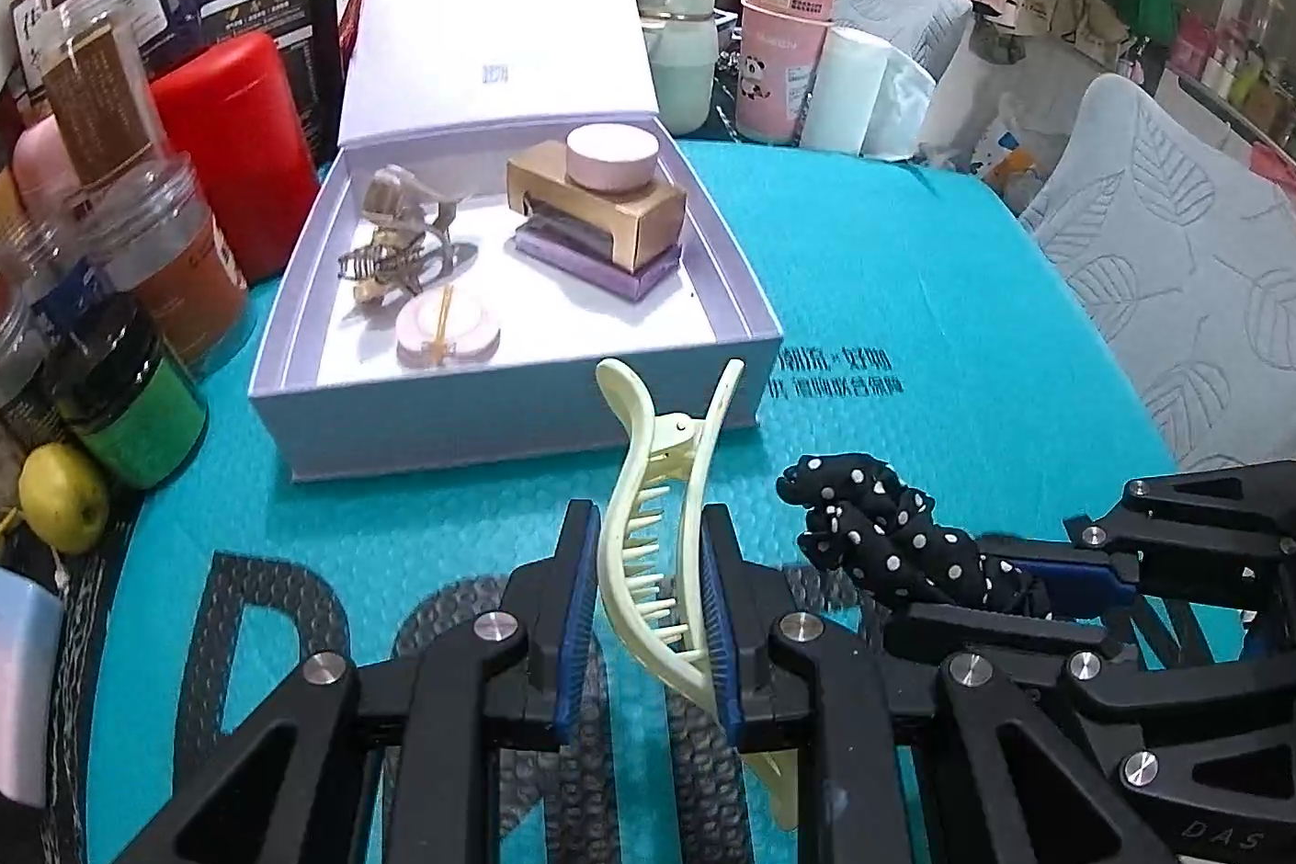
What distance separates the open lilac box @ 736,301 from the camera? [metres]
approximately 0.268 metres
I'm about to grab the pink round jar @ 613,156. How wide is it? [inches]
approximately 1.9 inches
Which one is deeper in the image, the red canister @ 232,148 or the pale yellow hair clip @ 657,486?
the red canister
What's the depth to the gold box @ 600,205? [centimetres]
approximately 28.7 centimetres
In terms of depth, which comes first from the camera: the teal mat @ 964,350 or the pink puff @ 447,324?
the pink puff
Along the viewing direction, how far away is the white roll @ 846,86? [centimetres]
approximately 43.3 centimetres
